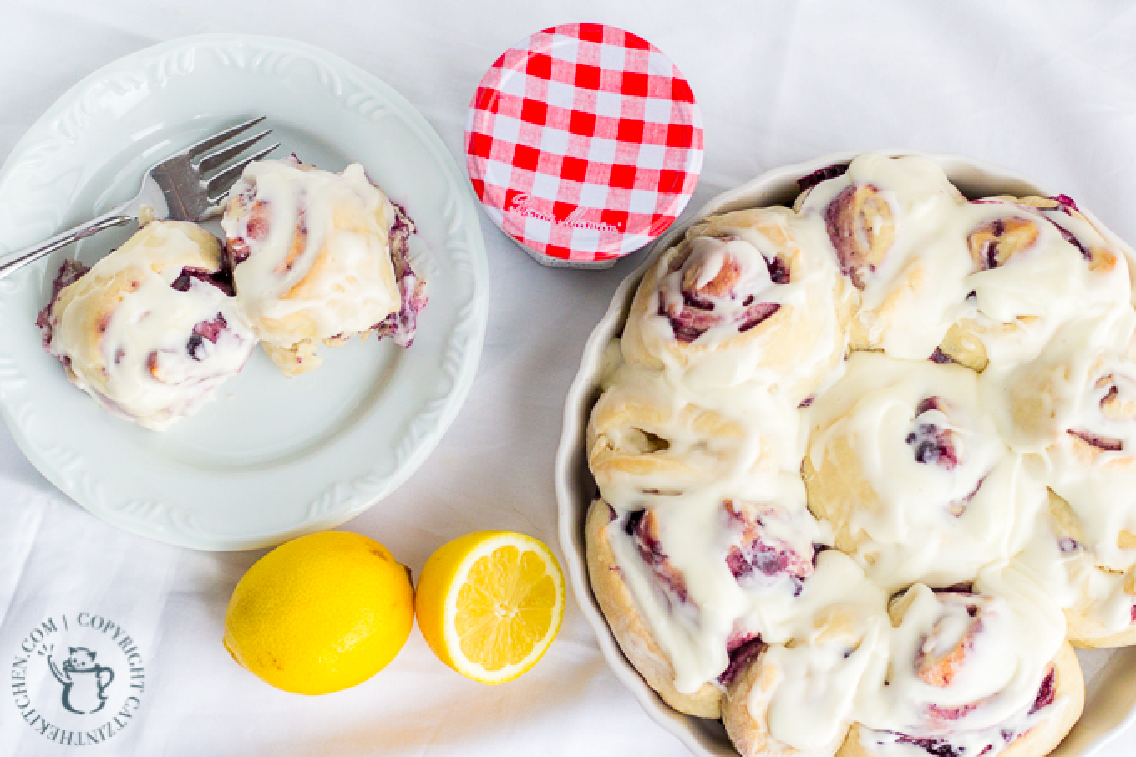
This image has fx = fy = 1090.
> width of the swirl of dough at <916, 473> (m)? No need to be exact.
About 0.08 m across.
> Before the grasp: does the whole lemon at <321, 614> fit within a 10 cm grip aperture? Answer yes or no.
Yes
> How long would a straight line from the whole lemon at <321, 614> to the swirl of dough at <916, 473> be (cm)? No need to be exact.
About 22 cm apart.
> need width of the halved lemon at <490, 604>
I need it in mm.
It's about 57 mm across.
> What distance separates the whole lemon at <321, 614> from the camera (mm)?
404 mm or so.
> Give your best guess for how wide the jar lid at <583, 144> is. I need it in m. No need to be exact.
Probably around 0.08 m.
